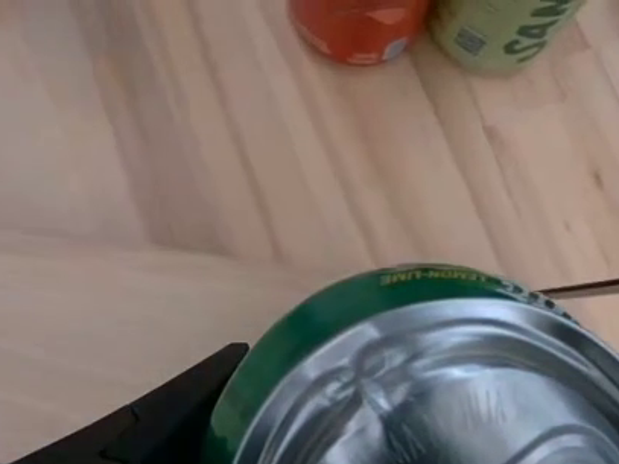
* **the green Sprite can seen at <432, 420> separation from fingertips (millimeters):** 49
